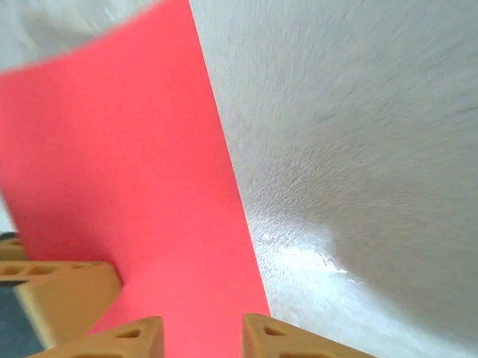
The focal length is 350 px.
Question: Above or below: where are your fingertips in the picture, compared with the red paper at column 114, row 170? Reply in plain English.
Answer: The fingertips appear below the red paper at column 114, row 170 in the picture.

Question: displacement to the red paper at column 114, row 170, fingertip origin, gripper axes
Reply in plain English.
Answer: For the tool tip to get to the red paper at column 114, row 170, move it 0.036 metres left, 0.021 metres up and 0.063 metres forward.

